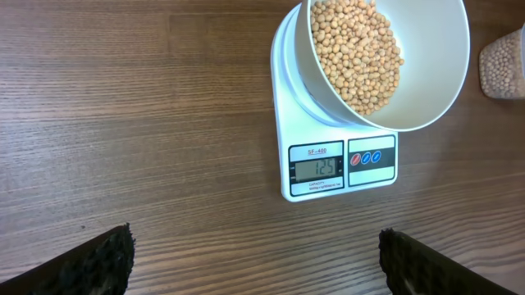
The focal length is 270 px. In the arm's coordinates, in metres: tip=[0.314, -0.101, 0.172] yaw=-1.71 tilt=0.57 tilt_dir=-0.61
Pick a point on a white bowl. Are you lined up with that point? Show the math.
White bowl: at (429, 27)
Where the gripper would land: (211, 188)
Offset right in the image ≈ 0.206 m
Offset up in the image ≈ 0.165 m
Image right, in the arm's axes = (cos(yaw), sin(yaw)) = (cos(-1.71), sin(-1.71)) = (-0.139, -0.990)
Image up, in the arm's axes = (-sin(yaw), cos(yaw)) = (0.990, -0.139)
Move = offset right * image right + offset up * image up = 0.206 * (-0.139, -0.990) + 0.165 * (0.990, -0.139) = (0.135, -0.227) m
Target = tip + move = (0.314, -0.101) + (0.135, -0.227) = (0.449, -0.328) m
Distance to move = sqrt(0.135^2 + (-0.227)^2) = 0.264 m
Lined up (within 0.02 m)? 0.264 >= 0.02, so no
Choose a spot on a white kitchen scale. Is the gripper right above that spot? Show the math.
White kitchen scale: at (338, 156)
Where the gripper would land: (211, 188)
Offset right in the image ≈ 0.136 m
Offset up in the image ≈ 0.035 m
Image right, in the arm's axes = (cos(yaw), sin(yaw)) = (cos(-1.71), sin(-1.71)) = (-0.139, -0.990)
Image up, in the arm's axes = (-sin(yaw), cos(yaw)) = (0.990, -0.139)
Move = offset right * image right + offset up * image up = 0.136 * (-0.139, -0.990) + 0.035 * (0.990, -0.139) = (0.016, -0.140) m
Target = tip + move = (0.314, -0.101) + (0.016, -0.140) = (0.330, -0.241) m
Distance to move = sqrt(0.016^2 + (-0.140)^2) = 0.141 m
Lined up (within 0.02 m)? 0.141 >= 0.02, so no
